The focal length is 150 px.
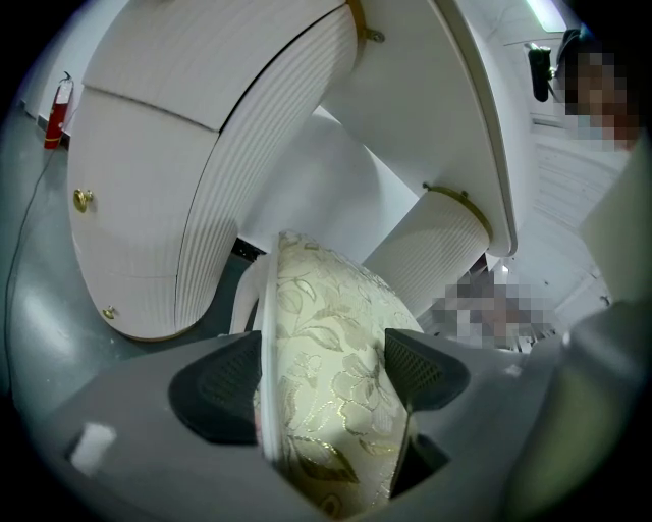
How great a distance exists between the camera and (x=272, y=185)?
57.0 centimetres

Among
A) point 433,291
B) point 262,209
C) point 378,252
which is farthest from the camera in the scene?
point 262,209

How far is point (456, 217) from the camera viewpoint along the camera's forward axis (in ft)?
1.092

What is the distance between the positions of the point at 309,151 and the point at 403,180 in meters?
0.400

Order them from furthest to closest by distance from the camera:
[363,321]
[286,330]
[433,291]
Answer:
1. [433,291]
2. [363,321]
3. [286,330]

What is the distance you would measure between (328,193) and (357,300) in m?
0.613

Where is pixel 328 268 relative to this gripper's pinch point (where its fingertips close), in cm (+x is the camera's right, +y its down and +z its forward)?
(-0.6, -4.5, 0.9)

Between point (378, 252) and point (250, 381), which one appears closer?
point (250, 381)

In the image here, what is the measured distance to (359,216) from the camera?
2.363 ft

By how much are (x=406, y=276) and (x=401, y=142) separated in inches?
15.33

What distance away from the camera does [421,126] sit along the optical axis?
0.792ft

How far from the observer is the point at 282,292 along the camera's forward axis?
0.321ft

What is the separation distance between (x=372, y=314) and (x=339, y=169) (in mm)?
638

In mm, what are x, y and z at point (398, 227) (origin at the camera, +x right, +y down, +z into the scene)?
(234, -99, 465)

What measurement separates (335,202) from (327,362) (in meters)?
0.667

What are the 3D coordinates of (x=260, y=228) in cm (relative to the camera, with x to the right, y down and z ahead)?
(-29.7, -13.4, 65.4)

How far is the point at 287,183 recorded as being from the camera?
58.0cm

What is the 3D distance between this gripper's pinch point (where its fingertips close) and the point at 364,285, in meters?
0.043

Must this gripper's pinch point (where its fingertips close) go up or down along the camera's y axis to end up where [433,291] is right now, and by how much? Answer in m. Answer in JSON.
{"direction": "down", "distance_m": 0.044}

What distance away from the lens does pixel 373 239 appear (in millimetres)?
789

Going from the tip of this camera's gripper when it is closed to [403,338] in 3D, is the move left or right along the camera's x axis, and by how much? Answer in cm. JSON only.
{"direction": "right", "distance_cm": 3.2}

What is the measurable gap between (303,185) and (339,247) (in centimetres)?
35.3

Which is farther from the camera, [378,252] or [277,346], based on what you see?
[378,252]

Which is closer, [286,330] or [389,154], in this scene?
[286,330]

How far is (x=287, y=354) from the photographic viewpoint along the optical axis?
0.236ft

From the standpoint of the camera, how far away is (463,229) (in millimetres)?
326

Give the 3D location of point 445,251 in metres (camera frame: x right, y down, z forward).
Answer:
(0.327, -0.020, 0.360)
